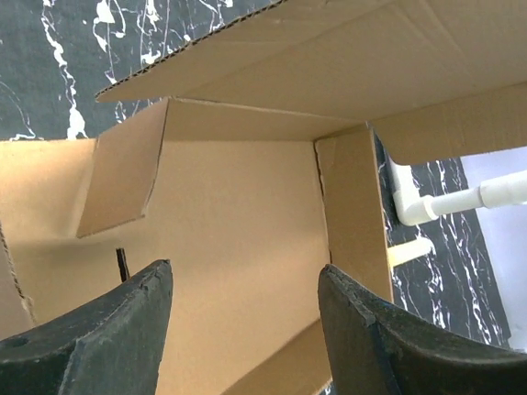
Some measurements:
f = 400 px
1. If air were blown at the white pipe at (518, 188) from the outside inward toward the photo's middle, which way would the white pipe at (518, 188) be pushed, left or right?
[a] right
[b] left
b
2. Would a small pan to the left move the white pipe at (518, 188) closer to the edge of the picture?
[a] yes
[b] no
a
